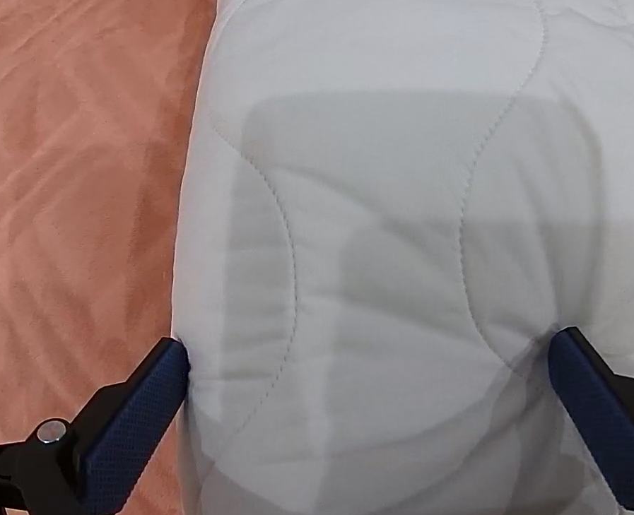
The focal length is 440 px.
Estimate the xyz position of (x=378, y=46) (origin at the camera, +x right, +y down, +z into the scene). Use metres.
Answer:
(0.017, -0.062, 0.117)

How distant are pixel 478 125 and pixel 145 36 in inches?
7.49

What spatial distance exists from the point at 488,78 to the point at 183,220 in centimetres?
10.2

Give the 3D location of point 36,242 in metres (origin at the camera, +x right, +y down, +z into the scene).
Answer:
(-0.129, -0.003, 0.169)

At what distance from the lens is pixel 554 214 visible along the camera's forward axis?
102 mm

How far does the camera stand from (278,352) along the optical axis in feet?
0.36

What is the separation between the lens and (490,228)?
0.343 ft

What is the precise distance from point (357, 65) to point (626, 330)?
109 millimetres

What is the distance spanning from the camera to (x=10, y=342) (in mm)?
156

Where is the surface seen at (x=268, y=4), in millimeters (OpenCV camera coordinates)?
(-19, -88, 133)

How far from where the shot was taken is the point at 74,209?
174 mm

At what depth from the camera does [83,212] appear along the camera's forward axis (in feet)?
0.57

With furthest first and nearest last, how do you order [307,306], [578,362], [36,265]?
[36,265] > [307,306] > [578,362]

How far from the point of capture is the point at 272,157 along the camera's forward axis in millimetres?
118

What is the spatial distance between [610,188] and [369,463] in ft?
0.32

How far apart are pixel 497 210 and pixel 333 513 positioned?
0.09 meters

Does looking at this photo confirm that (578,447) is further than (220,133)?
No

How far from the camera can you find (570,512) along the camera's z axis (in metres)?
0.09

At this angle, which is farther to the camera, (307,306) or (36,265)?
(36,265)

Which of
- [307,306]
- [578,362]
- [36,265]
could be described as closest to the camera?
[578,362]

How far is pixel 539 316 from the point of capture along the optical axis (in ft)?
0.33

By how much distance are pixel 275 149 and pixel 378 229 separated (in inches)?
1.44

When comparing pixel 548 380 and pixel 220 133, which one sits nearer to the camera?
pixel 548 380
